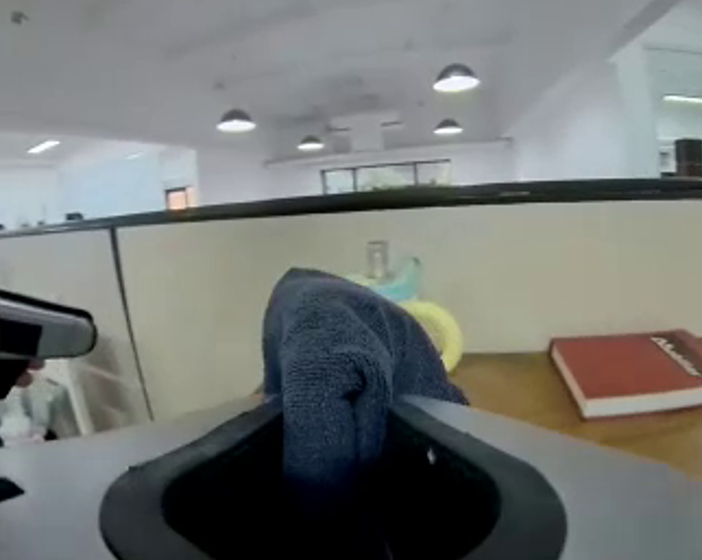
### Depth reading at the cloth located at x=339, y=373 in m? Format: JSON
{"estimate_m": 0.09}

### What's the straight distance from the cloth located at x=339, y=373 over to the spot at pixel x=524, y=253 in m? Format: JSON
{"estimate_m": 0.50}

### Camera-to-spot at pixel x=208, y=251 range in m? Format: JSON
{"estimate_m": 0.65}

